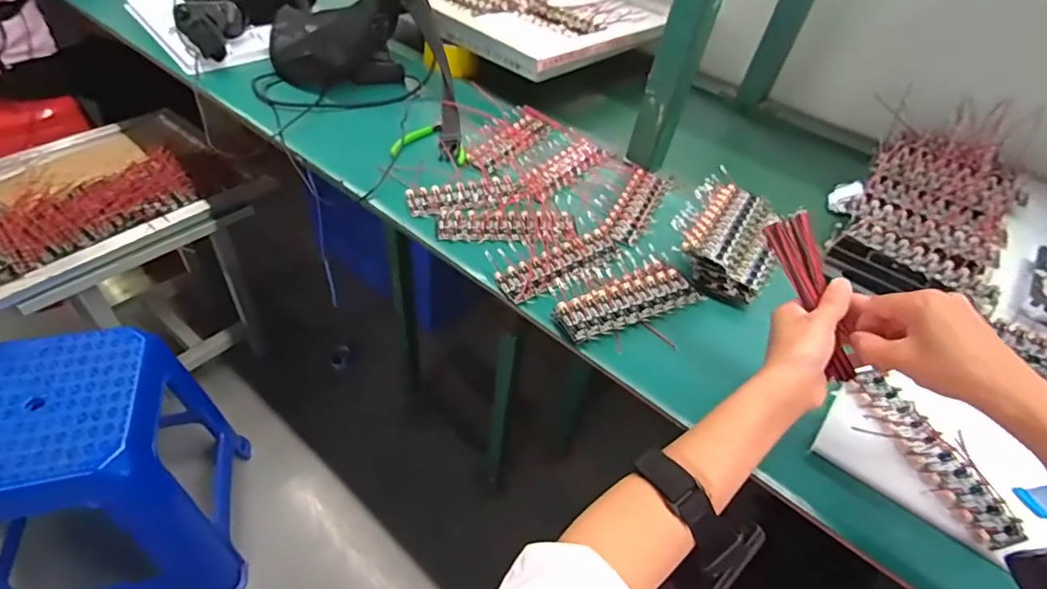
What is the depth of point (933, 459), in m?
0.45
